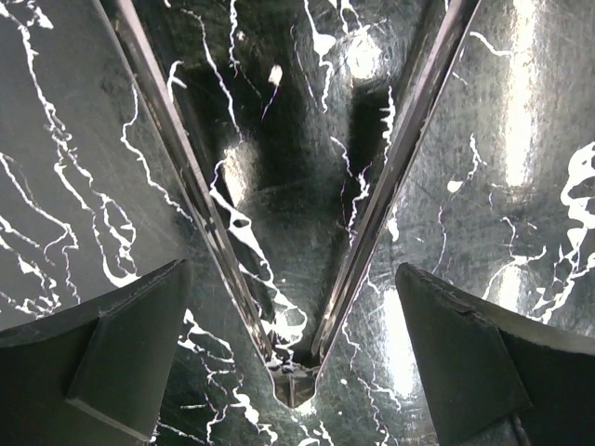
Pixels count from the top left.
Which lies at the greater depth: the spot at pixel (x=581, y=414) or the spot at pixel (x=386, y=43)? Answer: spot at pixel (x=386, y=43)
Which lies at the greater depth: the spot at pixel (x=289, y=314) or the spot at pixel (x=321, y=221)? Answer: spot at pixel (x=289, y=314)
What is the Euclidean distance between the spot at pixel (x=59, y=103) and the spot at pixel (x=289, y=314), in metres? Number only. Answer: 0.140
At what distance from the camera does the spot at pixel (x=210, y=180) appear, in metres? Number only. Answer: 0.157
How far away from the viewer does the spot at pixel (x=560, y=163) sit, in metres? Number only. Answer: 0.157
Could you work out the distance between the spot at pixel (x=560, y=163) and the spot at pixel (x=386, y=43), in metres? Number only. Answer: 0.095
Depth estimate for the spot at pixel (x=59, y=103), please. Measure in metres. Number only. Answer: 0.141
